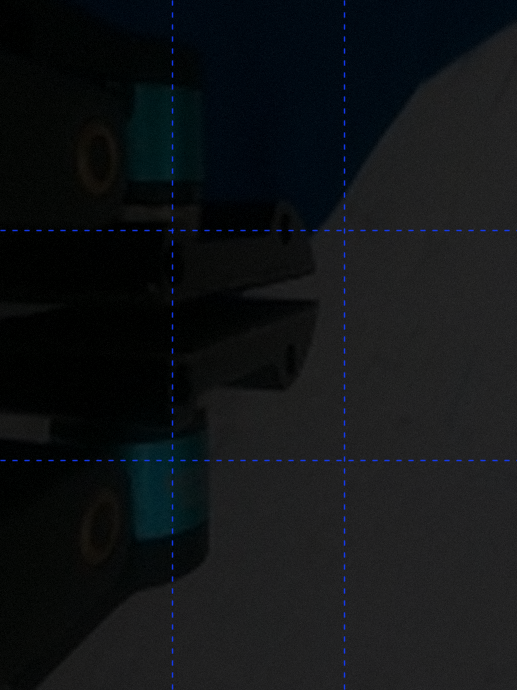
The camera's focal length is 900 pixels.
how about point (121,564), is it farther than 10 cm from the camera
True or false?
false
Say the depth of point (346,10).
about 12.5 cm
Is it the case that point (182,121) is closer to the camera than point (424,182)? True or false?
true
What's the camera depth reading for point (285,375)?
about 9.9 cm
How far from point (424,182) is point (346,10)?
about 2.9 cm
